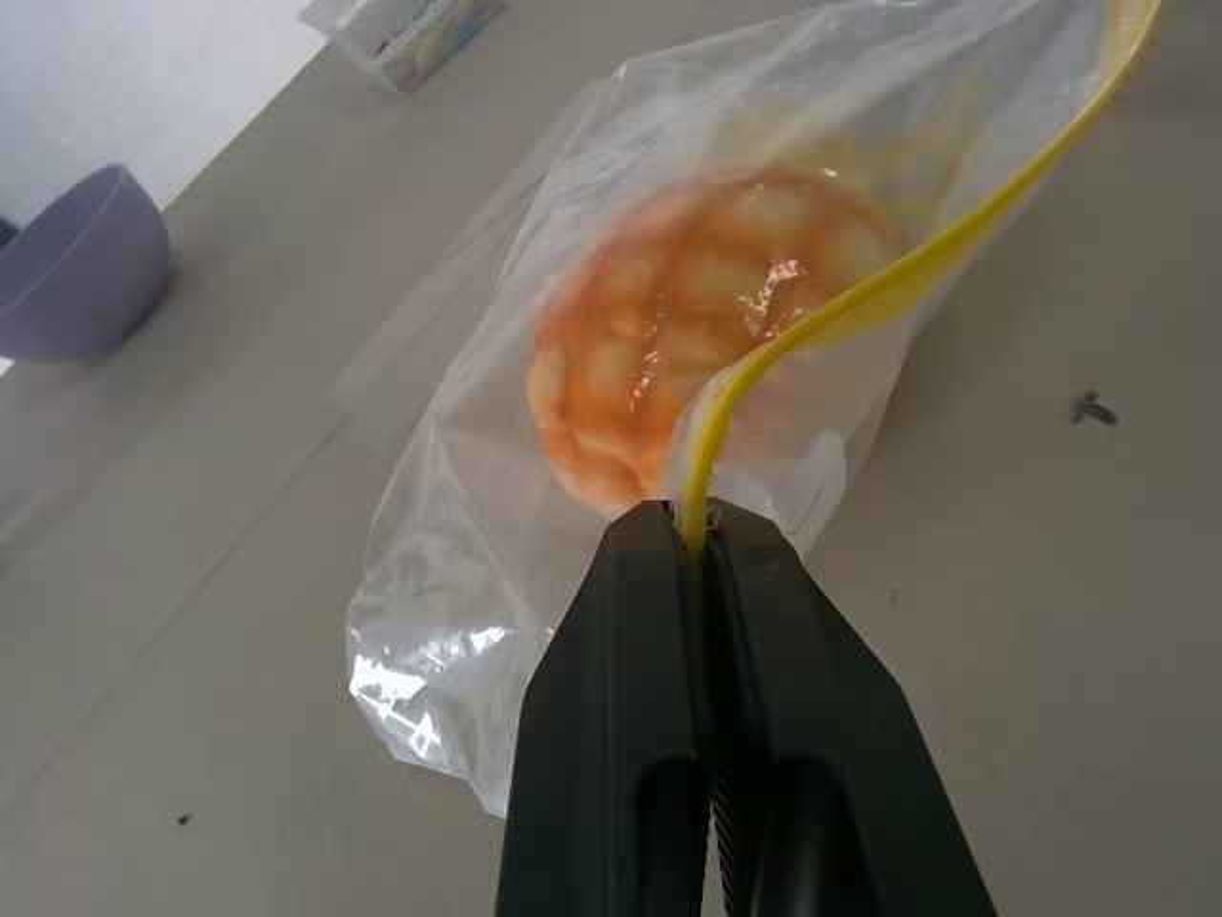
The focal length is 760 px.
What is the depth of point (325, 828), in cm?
18.5
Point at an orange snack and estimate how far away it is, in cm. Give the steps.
Position in the image: (728, 256)
Edges: (544, 452), (821, 175)
Size in pixels = sqrt((821 - 544)**2 + (452 - 175)**2) = 392 px
True size ~ 8.6 cm
Distance from the camera = focal length * true size / size in pixels = 760 * 8.6 / 392 = 16.7 cm
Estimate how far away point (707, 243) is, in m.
0.160
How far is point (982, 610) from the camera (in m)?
0.141
